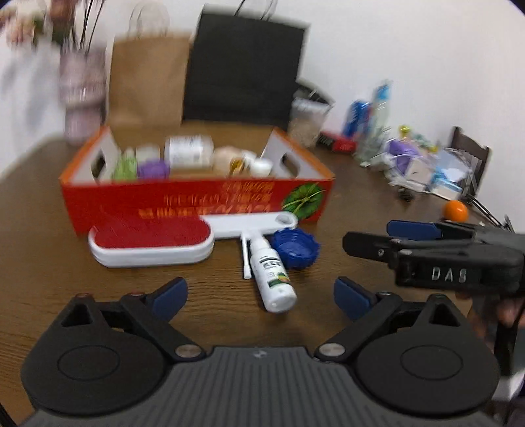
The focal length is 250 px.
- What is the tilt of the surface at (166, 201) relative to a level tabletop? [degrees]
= 89
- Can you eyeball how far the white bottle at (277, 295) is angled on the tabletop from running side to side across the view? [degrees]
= 69
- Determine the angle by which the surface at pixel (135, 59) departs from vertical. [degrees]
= 9
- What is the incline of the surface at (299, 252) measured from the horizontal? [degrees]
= 6
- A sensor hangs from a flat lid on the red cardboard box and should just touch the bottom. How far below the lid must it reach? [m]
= 0.069
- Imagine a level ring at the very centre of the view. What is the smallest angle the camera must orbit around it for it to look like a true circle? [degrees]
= 57
